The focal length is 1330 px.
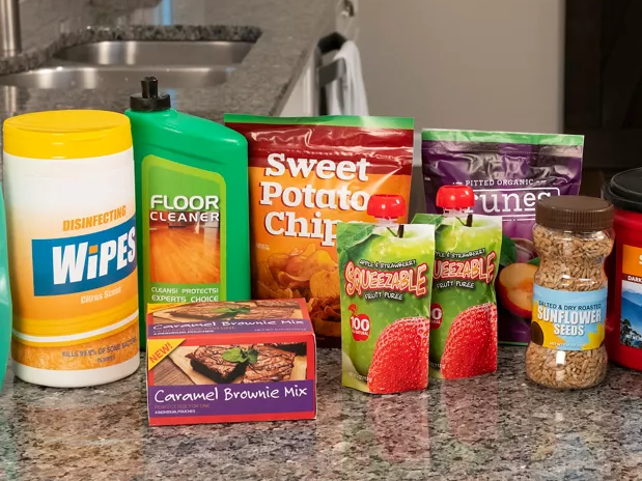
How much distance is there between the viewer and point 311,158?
1.13 metres

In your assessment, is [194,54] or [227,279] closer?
[227,279]

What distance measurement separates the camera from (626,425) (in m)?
1.01

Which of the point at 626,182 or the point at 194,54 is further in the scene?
the point at 194,54

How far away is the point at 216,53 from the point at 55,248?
6.03 feet

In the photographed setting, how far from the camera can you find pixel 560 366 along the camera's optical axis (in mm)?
1058

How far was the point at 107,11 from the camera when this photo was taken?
3018 millimetres

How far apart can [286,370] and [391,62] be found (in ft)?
12.6

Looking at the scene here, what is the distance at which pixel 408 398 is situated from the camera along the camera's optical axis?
41.9 inches

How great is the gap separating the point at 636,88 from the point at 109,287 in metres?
3.89

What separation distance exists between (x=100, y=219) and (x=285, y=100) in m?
1.21

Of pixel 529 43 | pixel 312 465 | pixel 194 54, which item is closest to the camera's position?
pixel 312 465

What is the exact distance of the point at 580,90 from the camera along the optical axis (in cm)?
468

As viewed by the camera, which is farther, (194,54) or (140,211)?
(194,54)

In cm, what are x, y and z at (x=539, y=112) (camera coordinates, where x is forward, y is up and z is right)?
(474, 46, 78)

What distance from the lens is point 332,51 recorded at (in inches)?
118

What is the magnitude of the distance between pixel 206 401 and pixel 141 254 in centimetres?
17

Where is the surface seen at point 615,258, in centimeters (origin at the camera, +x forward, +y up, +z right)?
(107, -2, 24)

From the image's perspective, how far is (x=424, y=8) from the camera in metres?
4.70

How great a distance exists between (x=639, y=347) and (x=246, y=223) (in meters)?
0.34

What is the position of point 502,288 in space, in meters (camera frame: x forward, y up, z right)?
(1.13, -0.04, 0.15)

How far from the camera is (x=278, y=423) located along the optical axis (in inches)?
40.5

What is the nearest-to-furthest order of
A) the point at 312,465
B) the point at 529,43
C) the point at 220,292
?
1. the point at 312,465
2. the point at 220,292
3. the point at 529,43
